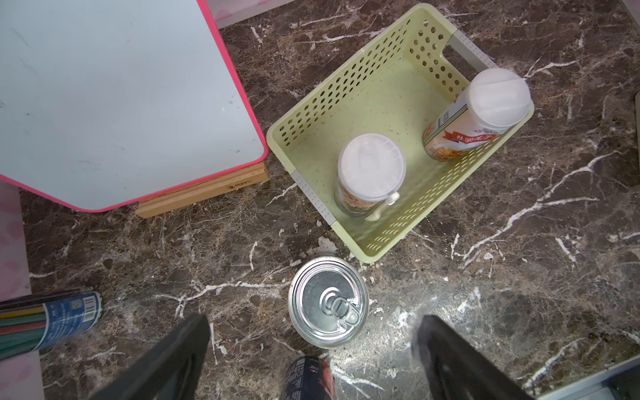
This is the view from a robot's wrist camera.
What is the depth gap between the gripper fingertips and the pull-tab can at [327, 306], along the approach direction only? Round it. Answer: 10 centimetres
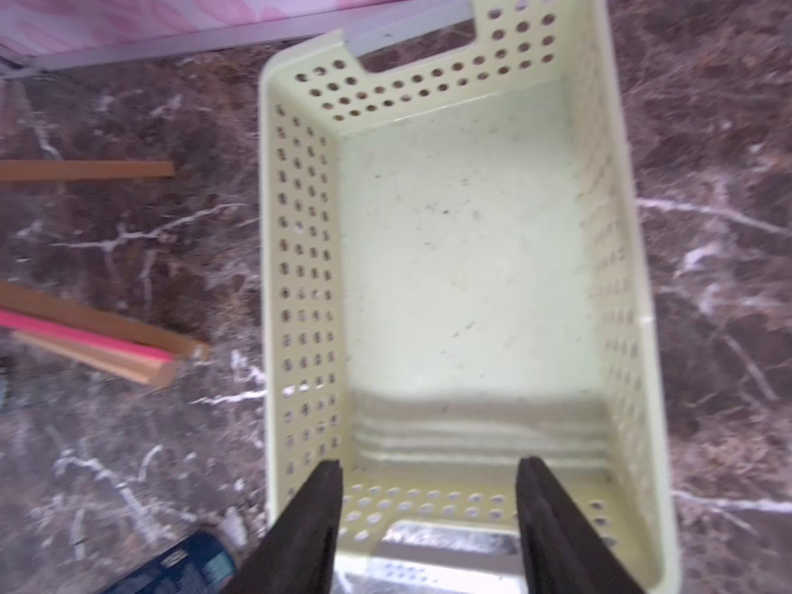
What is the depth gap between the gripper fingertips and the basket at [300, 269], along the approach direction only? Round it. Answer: 17 centimetres
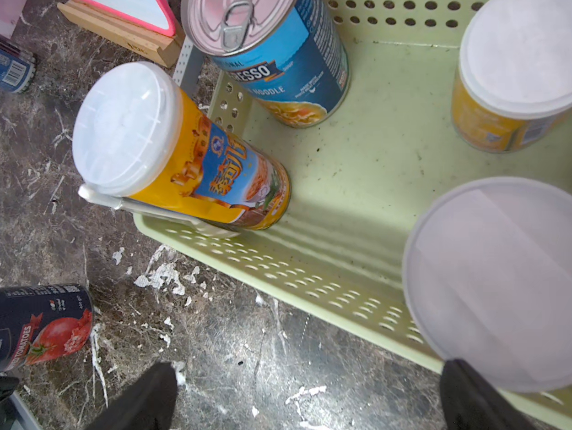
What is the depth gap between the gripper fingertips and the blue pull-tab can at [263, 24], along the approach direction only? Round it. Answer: 14 centimetres
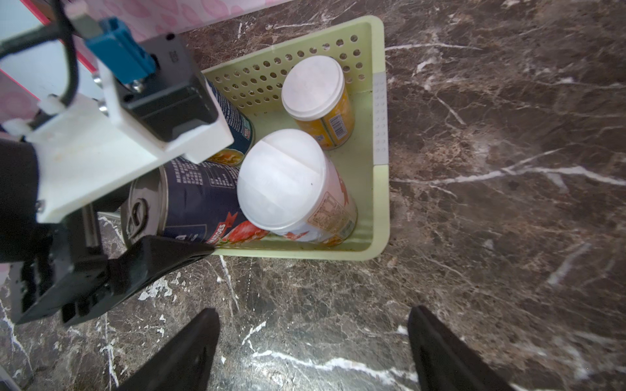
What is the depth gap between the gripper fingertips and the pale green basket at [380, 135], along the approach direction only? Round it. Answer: 11 centimetres
